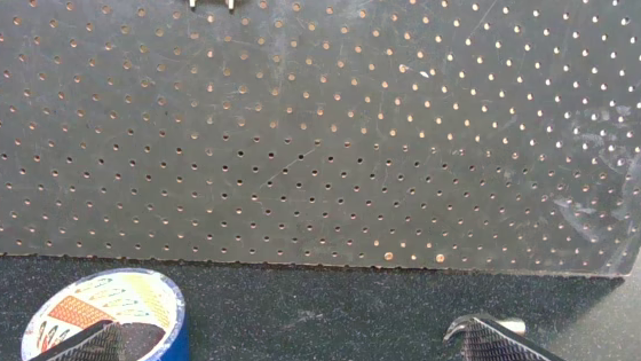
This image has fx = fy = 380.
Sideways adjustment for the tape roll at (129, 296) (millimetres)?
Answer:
121 mm to the left, more or less.
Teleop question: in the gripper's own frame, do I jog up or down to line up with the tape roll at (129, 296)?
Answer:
Go down.
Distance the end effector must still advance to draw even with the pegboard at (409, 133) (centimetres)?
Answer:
Approx. 23.9 cm.
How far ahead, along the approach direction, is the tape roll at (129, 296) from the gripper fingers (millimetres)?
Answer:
131 mm along the approach axis.
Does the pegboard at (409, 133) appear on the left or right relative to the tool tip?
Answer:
Right, no doubt.
